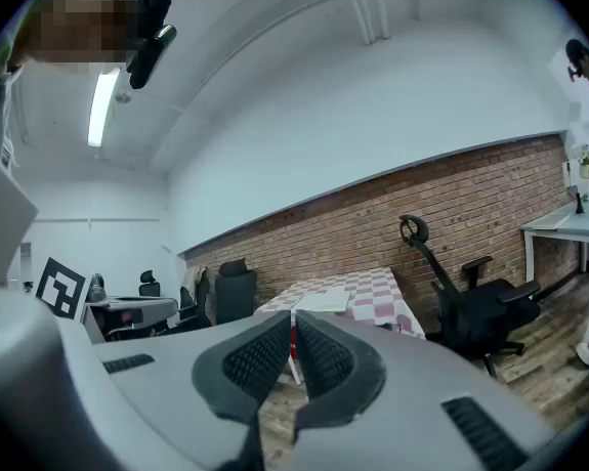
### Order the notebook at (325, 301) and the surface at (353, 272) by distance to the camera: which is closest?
The notebook at (325, 301).

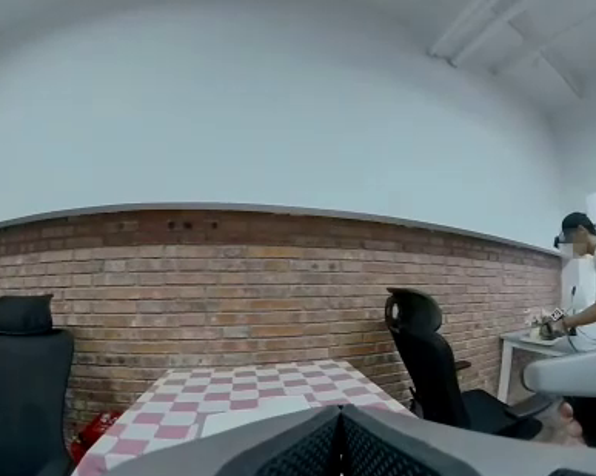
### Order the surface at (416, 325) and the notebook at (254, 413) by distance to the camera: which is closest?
The notebook at (254, 413).

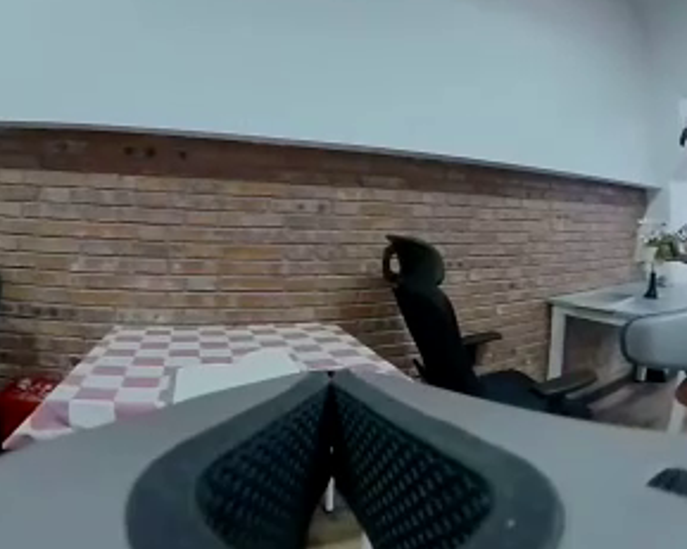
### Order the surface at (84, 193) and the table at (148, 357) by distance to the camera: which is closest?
The table at (148, 357).

